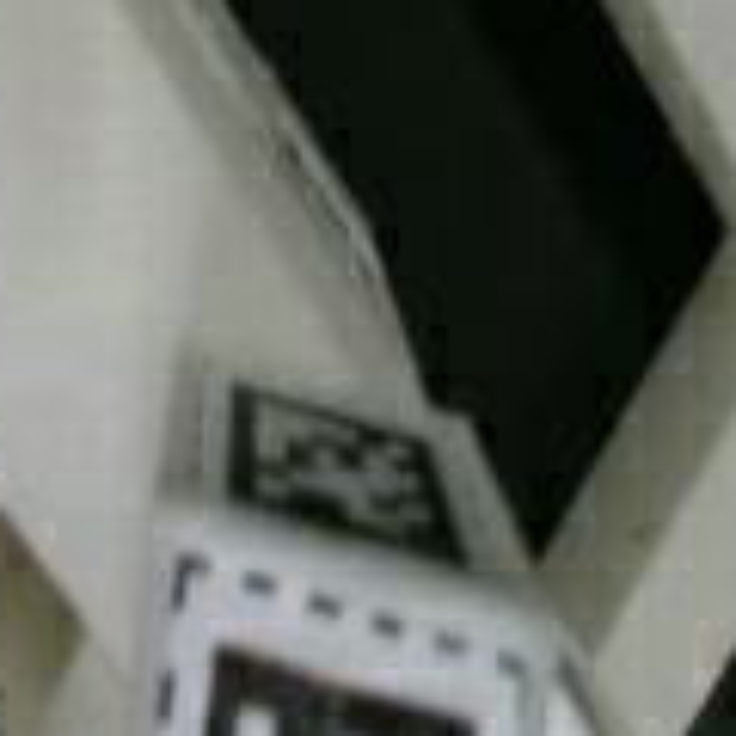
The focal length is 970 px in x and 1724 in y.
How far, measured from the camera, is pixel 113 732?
0.103 m

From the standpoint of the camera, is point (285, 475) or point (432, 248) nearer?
point (285, 475)

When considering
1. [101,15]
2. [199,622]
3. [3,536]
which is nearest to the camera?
[199,622]

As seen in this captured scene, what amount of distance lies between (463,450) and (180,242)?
3.0 cm

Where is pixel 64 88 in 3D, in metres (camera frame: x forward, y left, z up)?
(0.092, 0.029, 0.015)

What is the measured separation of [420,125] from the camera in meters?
0.198

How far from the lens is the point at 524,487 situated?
213 millimetres

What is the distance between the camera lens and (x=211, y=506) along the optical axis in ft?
0.226

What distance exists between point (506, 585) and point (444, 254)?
13.1 cm

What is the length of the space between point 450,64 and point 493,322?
0.032 metres

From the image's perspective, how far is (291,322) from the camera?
0.321 feet

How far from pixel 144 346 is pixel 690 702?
131mm

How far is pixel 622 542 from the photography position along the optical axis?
0.195 metres

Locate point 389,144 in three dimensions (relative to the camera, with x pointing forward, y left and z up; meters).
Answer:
(0.198, -0.004, 0.026)

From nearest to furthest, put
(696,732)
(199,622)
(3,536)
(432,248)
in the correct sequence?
(199,622) < (3,536) < (432,248) < (696,732)

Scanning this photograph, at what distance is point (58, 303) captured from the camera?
0.095 m

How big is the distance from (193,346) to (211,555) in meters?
0.032

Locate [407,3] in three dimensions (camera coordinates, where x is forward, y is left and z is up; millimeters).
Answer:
(194, -8, 41)

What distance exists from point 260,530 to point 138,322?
33mm

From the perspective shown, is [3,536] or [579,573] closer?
[3,536]

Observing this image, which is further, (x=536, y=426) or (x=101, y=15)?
(x=536, y=426)

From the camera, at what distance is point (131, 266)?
9.5 centimetres

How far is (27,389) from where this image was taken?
96mm
